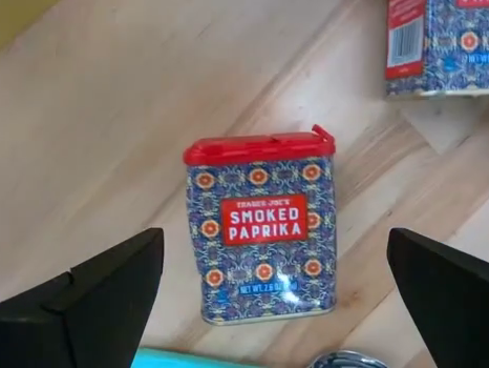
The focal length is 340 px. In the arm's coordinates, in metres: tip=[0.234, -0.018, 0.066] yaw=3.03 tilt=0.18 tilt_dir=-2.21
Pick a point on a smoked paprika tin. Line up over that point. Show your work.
Smoked paprika tin: at (259, 180)
Going straight down, the gripper lands at: (262, 208)
Gap right in the picture ≈ -0.001 m
Gap up in the picture ≈ 0.012 m
Picture right, in the arm's axes = (cos(yaw), sin(yaw)) = (cos(3.03), sin(3.03)) = (-0.994, 0.111)
Picture up, in the arm's axes = (-sin(yaw), cos(yaw)) = (-0.111, -0.994)
Move = gap right × picture right + gap up × picture up = -0.001 × (-0.994, 0.111) + 0.012 × (-0.111, -0.994) = (0.000, -0.012) m
New position = tip + move = (0.234, -0.018) + (0.000, -0.012) = (0.234, -0.030) m
Length of the move = √(0.000² + (-0.012)²) = 0.012 m
Already lined up (within 0.02 m)? 0.012 < 0.02, so yes
